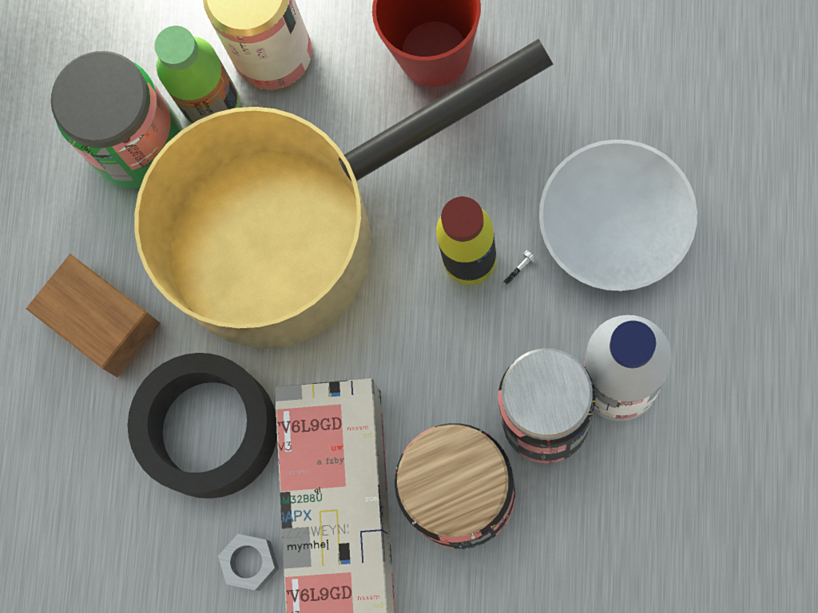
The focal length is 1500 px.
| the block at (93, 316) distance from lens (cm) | 115.9 |
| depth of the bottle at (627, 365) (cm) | 99.8 |
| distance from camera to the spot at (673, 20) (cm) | 121.8 |
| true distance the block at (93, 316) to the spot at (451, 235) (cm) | 29.4 |
